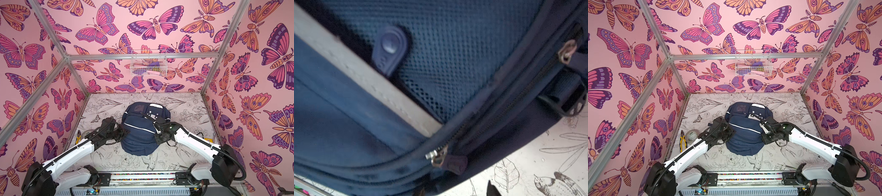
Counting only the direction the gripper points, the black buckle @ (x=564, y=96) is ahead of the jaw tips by 0.043m.
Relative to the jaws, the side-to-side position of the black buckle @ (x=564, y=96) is 0.087m right.
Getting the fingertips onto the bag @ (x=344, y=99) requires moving 0.051m left, 0.063m up and 0.001m forward.
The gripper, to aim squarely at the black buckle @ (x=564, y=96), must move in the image up.
